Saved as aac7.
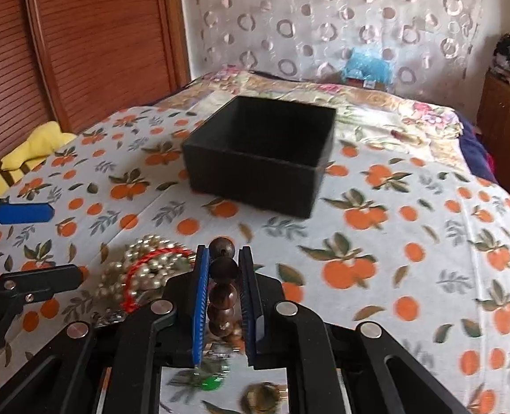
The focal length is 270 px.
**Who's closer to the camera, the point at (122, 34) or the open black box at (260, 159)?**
the open black box at (260, 159)

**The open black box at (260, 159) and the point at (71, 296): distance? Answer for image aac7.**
approx. 0.197 meters

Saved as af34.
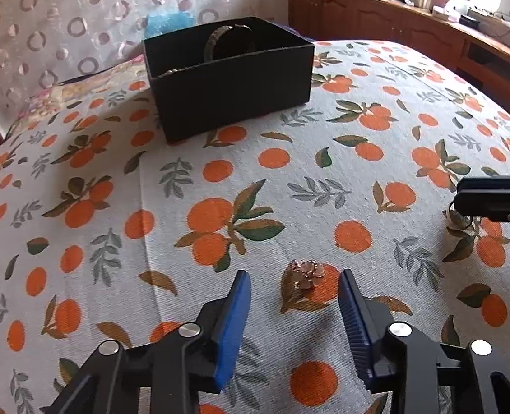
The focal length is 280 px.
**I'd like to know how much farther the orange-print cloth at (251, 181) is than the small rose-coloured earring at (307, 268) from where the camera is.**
approx. 0.050 meters

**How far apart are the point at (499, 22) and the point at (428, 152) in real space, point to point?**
approx. 1.540 meters

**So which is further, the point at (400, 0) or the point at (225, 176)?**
the point at (400, 0)

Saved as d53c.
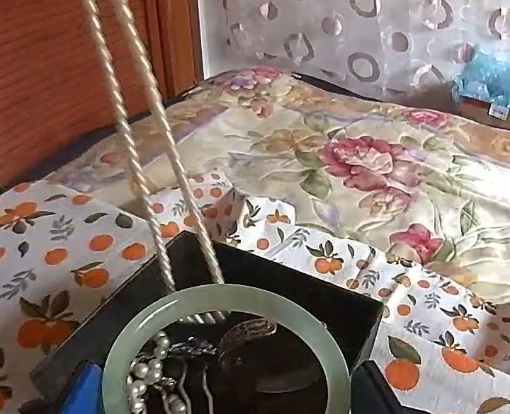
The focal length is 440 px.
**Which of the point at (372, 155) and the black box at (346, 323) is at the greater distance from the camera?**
the point at (372, 155)

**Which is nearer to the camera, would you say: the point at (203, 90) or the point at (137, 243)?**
the point at (137, 243)

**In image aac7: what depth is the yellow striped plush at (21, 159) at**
approx. 0.486 meters

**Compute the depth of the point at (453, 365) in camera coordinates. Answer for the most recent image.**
approx. 0.233 meters

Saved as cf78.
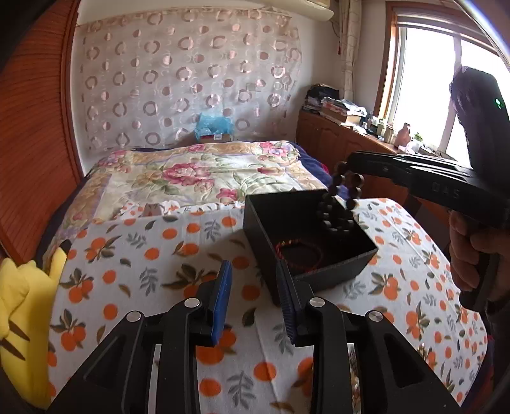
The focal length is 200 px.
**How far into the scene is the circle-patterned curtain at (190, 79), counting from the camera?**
approx. 1.443 meters

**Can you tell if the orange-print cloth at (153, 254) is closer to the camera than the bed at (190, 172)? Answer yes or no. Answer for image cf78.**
yes

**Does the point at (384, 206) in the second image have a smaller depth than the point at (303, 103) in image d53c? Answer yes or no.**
yes

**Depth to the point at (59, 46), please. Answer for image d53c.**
approx. 0.963 meters

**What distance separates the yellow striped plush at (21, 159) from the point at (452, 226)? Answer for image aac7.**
approx. 0.830 meters

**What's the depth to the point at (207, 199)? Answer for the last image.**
approx. 0.802 meters

